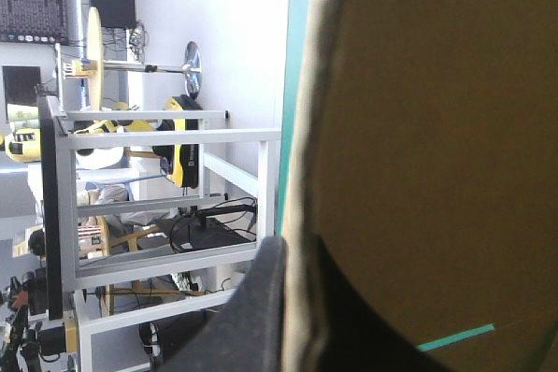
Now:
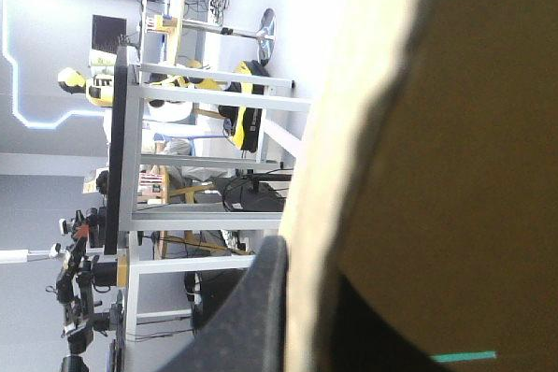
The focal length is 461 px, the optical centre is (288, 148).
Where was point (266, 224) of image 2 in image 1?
[219, 260]
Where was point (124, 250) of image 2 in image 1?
[71, 311]
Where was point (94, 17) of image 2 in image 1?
[4, 68]
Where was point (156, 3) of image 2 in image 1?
[70, 47]
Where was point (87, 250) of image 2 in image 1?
[29, 318]
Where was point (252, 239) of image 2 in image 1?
[204, 278]
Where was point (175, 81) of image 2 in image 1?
[103, 126]
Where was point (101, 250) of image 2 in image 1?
[44, 315]
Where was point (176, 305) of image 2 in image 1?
[132, 361]
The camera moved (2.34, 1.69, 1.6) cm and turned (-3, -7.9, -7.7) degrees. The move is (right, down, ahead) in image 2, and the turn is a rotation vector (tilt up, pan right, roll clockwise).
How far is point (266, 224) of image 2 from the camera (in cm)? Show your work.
Same point in image 1: (219, 260)
Lens distortion: small
Corrected for the turn = (219, 260) rotated by (3, 7.9, 7.7) degrees = (271, 228)
Disparity in x = 271 − 266 = 5 px, too small to triangulate
Depth by eye ≈ 216.8 cm
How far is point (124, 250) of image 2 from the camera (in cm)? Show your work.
Same point in image 1: (71, 311)
Lens distortion: small
Corrected for the turn = (71, 311) rotated by (3, 7.9, 7.7) degrees = (130, 252)
Disparity in x = 130 − 124 = 6 px, too small to triangulate
Depth by eye ≈ 205.7 cm
